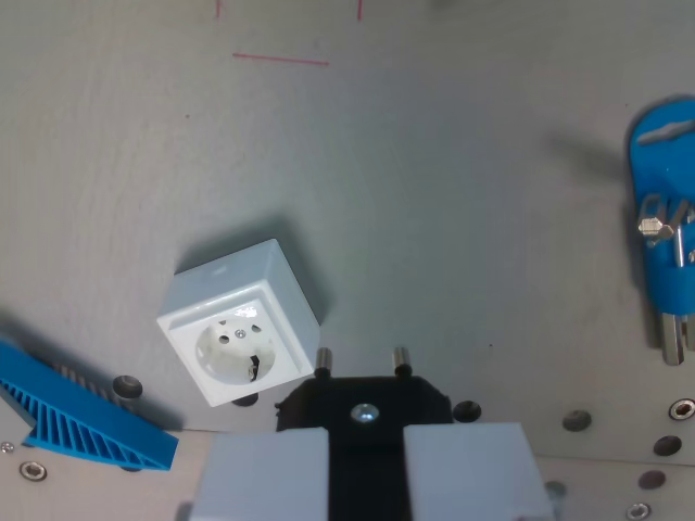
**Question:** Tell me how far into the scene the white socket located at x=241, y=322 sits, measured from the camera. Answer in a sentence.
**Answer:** The depth of the white socket located at x=241, y=322 is 33.6 centimeters.

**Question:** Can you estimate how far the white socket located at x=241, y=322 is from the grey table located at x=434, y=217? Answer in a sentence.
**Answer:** The actual distance between the grey table located at x=434, y=217 and the white socket located at x=241, y=322 is close to 11.4 centimeters.

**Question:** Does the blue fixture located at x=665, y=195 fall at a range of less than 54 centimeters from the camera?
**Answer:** Yes

